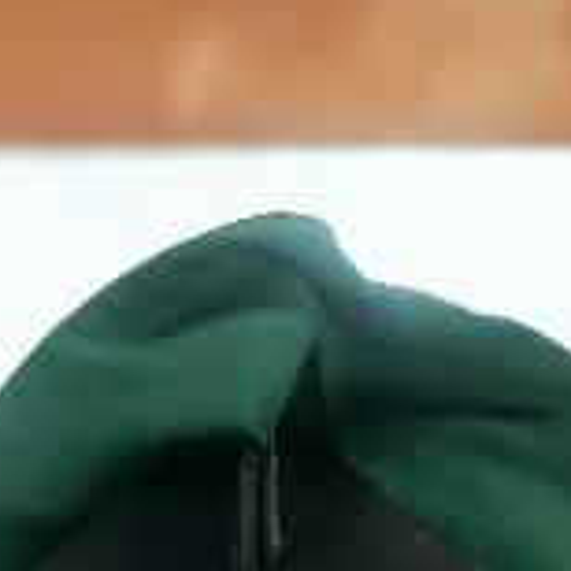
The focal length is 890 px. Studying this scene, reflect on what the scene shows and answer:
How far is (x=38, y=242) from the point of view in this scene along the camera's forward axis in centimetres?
64.5

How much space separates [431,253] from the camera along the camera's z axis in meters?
0.735

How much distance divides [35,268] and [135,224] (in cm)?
8.5

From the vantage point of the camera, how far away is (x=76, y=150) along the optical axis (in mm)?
698

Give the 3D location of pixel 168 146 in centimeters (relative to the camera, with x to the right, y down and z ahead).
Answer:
(-9.5, -11.3, 72.2)

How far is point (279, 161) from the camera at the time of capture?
29.40 inches

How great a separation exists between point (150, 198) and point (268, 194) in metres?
0.097

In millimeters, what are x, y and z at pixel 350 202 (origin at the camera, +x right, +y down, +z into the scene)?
(54, -69, 741)

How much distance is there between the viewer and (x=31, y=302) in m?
0.617

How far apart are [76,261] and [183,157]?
0.136 m

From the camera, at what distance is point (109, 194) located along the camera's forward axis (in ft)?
2.246

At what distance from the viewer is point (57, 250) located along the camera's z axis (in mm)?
646

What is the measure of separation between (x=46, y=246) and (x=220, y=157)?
0.550 feet

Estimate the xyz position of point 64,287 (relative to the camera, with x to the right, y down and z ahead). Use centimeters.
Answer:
(-15.7, 0.1, 63.2)

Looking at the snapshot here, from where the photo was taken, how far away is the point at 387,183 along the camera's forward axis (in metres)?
0.764

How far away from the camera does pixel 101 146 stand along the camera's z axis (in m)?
0.705
